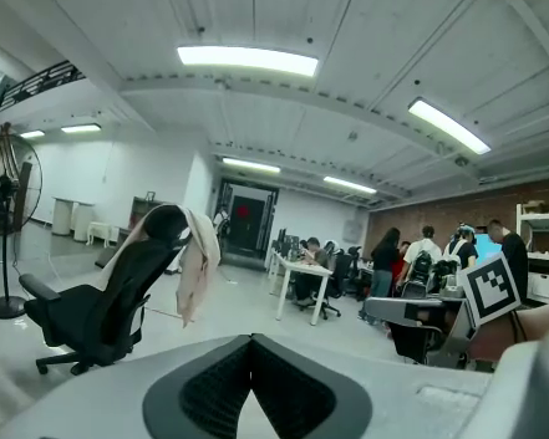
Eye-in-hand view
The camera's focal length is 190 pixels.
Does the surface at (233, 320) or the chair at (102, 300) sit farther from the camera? surface at (233, 320)
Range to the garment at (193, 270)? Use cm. 69.7
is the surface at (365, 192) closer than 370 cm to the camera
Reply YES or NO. NO
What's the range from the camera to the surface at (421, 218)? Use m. 4.013
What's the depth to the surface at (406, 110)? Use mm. 2048
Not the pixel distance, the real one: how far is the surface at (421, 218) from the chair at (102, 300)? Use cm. 546.7
